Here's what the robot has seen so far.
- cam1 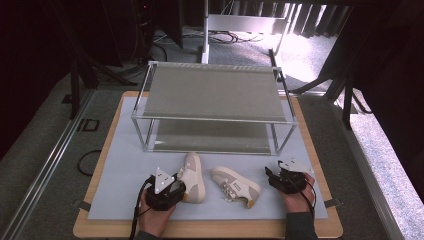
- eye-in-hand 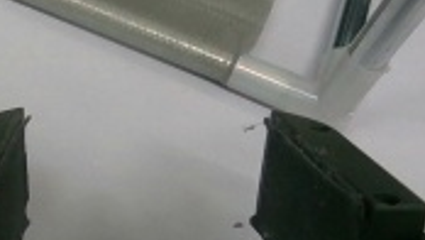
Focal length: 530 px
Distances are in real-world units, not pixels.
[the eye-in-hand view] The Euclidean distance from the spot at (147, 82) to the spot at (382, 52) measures 63 mm.
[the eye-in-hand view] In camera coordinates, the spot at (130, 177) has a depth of 140 mm.
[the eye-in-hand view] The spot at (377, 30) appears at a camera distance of 145 mm.
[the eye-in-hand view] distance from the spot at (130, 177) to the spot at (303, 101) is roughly 58 mm
